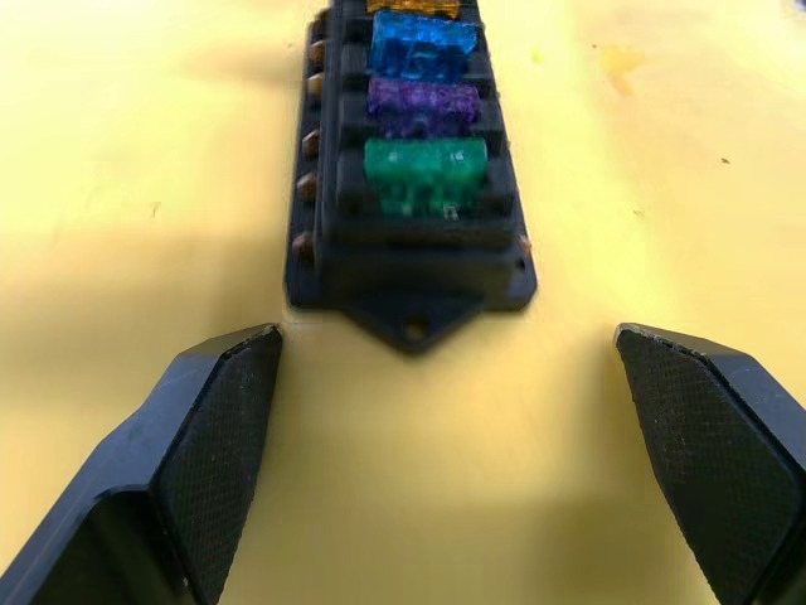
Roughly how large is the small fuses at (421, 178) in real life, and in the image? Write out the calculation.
Actual size: about 2.1 cm
Opposite edges: (367, 179), (484, 178)
Size in the image = sqrt((484 - 367)^2 + (179 - 178)^2) = 117 px
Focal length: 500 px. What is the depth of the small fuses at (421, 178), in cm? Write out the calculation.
Distance from the camera = focal length * actual size / size in the image = 500 * 2.1 / 117 = 9.0 cm
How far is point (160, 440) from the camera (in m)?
0.061
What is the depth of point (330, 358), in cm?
10.2
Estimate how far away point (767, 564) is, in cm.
6.1
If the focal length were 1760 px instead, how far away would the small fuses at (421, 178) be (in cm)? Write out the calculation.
Distance from the camera = focal length * actual size / size in the image = 1760 * 2.1 / 117 = 31.6 cm
